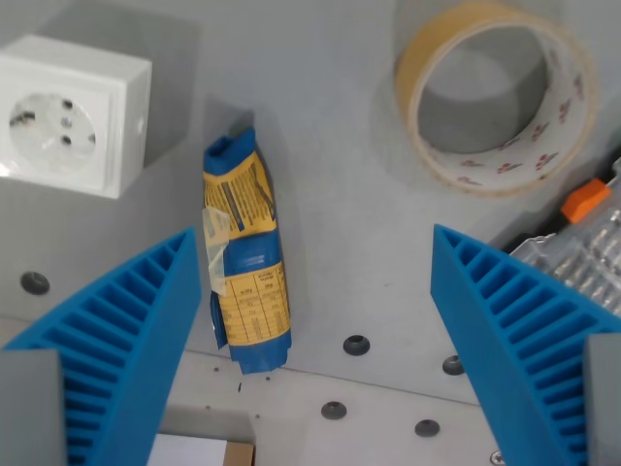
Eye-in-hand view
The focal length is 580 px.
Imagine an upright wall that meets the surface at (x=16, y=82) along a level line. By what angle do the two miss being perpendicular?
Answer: 5°
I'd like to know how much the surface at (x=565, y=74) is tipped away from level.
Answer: 90°
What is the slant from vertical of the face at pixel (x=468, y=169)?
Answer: 0°
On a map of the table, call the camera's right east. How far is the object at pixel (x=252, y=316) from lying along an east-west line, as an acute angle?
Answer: 86°
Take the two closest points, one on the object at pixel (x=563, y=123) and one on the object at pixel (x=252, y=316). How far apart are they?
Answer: 0.076 m
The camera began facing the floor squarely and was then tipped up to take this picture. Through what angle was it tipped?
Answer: 27°
